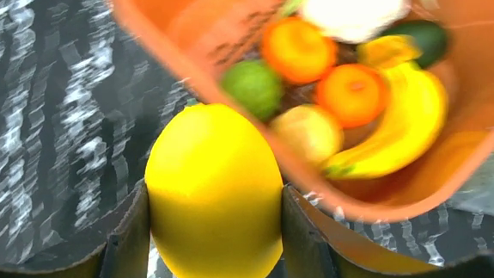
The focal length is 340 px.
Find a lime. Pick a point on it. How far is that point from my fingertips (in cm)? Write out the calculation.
Where the fingertips would meet: pixel (218, 194), depth ≈ 14.9 cm
Lime: pixel (253, 89), depth ≈ 37.6 cm
Ahead = object depth − fingertip depth = 37.6 − 14.9 = 22.7 cm
Right of the fingertips ≈ 3.6 cm
Down from the fingertips ≈ -8.7 cm
Distance = √(ahead² + right² + down²) = √(22.7² + 3.6² + (-8.7)²) = 24.6 cm
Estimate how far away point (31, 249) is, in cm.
46.0
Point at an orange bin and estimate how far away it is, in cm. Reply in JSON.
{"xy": [194, 0], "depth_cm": 46.8}
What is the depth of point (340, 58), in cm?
40.9
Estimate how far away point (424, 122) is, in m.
0.336
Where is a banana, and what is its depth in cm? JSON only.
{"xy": [404, 133], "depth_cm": 33.8}
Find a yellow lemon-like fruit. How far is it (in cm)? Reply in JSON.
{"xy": [215, 207], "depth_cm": 12.5}
